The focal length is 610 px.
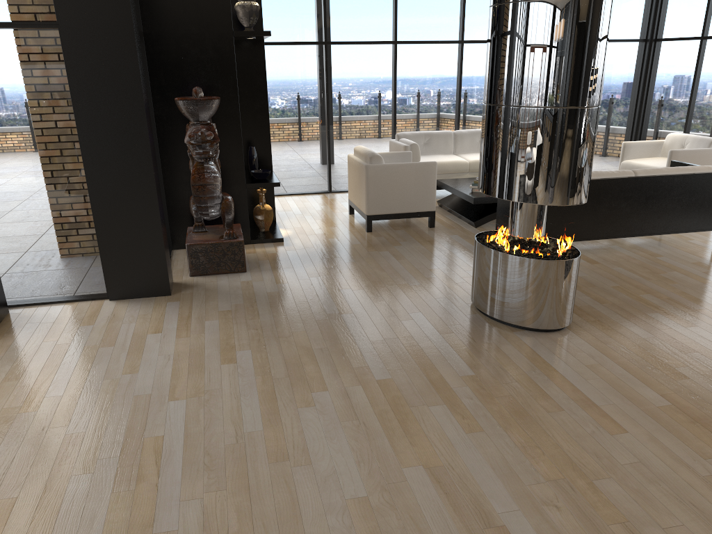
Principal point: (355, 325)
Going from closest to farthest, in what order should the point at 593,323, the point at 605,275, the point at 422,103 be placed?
the point at 593,323 < the point at 605,275 < the point at 422,103

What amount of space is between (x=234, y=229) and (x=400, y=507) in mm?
3950

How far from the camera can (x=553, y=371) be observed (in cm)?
375

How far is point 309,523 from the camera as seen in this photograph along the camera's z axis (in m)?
2.53

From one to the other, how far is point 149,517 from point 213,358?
1528mm

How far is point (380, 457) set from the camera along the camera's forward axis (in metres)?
2.95

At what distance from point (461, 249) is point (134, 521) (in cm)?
447

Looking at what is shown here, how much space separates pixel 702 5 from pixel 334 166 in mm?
5664

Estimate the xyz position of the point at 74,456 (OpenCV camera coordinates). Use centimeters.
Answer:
(-137, 64, 300)

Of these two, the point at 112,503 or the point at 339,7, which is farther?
the point at 339,7

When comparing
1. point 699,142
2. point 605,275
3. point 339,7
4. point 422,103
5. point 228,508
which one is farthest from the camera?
point 422,103

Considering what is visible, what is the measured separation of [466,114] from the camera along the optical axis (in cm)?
918

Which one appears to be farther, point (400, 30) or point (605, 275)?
point (400, 30)

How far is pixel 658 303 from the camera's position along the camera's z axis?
4774mm

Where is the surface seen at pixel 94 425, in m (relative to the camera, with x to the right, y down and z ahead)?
(-1.38, 0.53, 3.25)

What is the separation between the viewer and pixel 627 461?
2.89 m

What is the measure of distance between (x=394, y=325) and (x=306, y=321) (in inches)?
25.7

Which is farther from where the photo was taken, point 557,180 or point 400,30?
point 400,30

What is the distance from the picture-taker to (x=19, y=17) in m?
4.24

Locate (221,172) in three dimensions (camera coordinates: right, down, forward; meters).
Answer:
(-1.36, -1.55, 6.20)

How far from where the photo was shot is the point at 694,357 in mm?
3901

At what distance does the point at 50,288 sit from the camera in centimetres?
497

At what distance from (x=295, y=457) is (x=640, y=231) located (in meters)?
4.51
